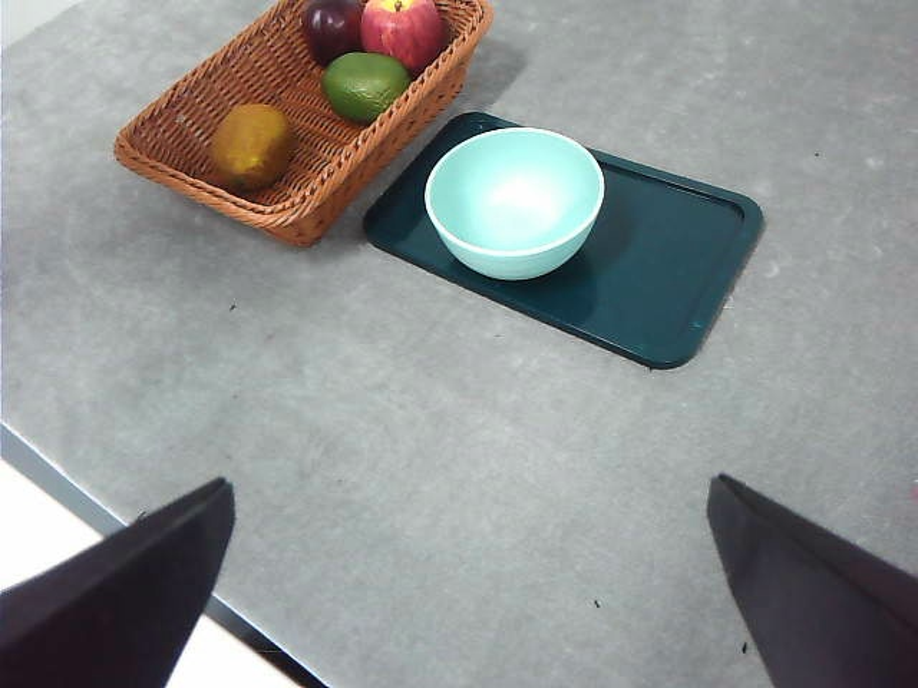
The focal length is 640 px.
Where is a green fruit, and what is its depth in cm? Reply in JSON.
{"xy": [365, 85], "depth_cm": 51.6}
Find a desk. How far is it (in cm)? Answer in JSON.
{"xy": [474, 429], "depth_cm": 40.3}
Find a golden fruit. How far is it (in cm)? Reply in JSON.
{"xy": [256, 145], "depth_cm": 49.1}
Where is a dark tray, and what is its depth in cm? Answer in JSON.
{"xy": [676, 257], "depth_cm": 45.7}
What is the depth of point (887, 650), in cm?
7.7
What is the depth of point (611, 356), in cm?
42.3
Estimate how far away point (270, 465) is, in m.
0.403
